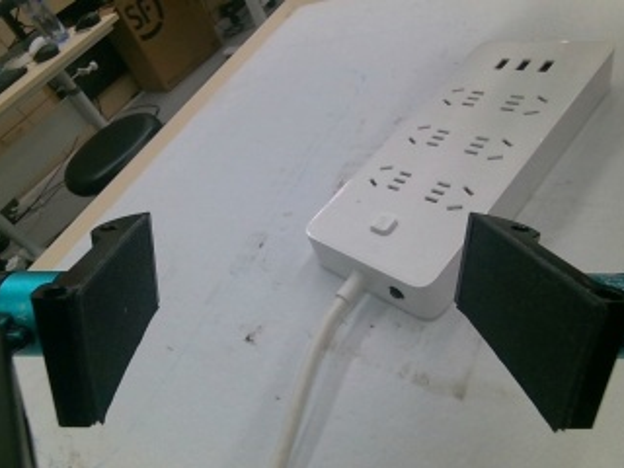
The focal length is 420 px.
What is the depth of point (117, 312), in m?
0.08
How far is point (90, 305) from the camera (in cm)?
7.1
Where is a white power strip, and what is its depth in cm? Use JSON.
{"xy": [465, 160], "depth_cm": 24.4}
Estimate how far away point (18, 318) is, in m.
0.07
